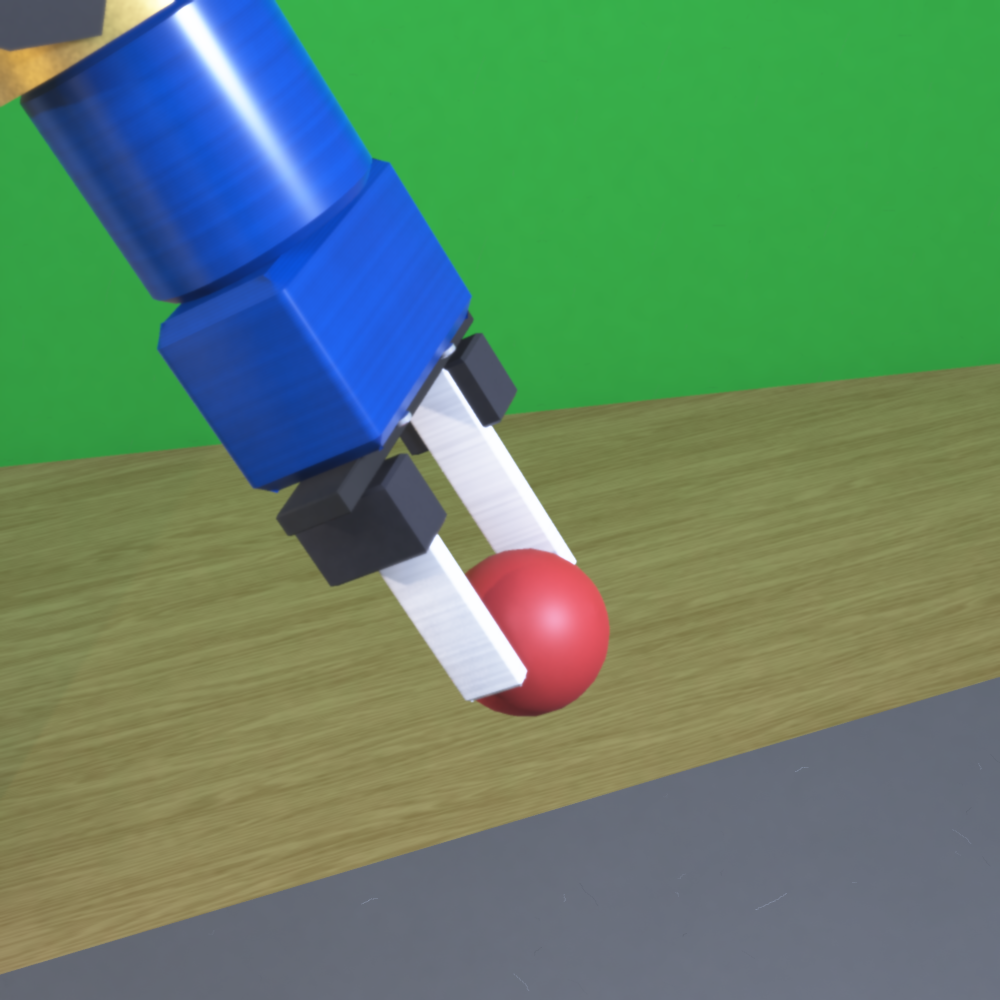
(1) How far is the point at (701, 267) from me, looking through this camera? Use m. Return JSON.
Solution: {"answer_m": 3.11}
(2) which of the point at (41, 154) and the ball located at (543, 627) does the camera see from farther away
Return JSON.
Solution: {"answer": "point at (41, 154)"}
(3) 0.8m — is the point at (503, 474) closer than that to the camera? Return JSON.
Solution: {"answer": true}
